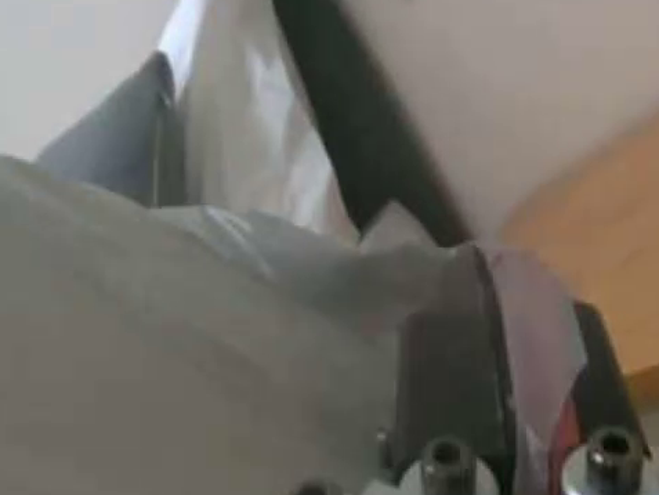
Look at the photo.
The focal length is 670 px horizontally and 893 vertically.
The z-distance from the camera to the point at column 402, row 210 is 846 millimetres.
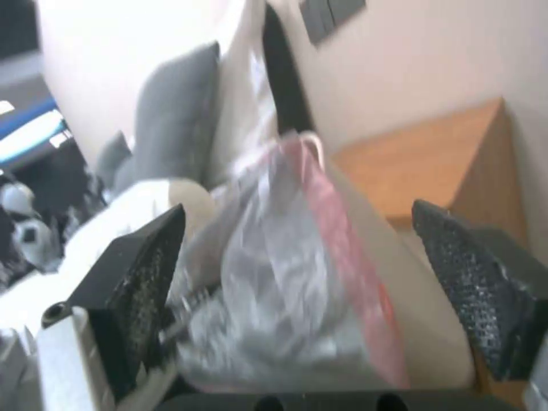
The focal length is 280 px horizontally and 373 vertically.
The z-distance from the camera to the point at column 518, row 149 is 559 millimetres.
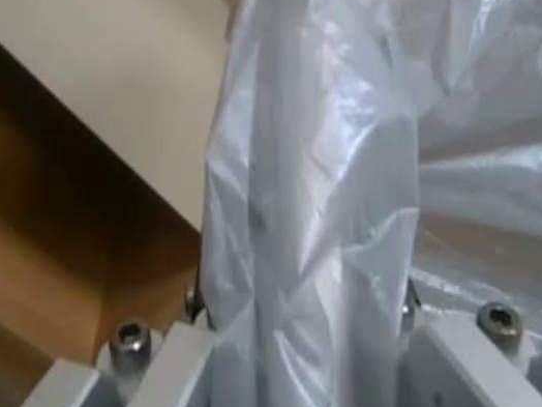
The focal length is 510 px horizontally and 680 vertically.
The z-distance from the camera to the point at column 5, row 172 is 568 millimetres.
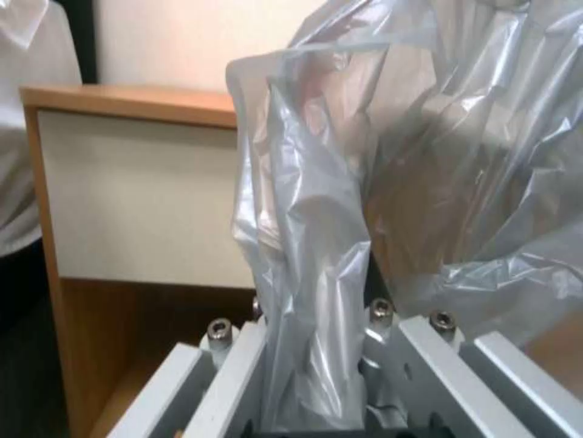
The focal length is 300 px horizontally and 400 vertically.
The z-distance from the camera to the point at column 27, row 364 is 478 millimetres.
